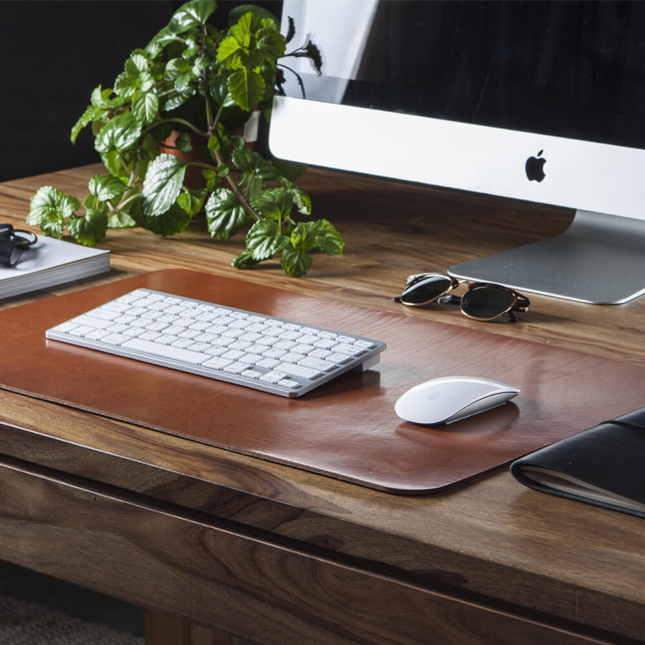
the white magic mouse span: 0.1 meters
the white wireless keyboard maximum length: 0.3 meters
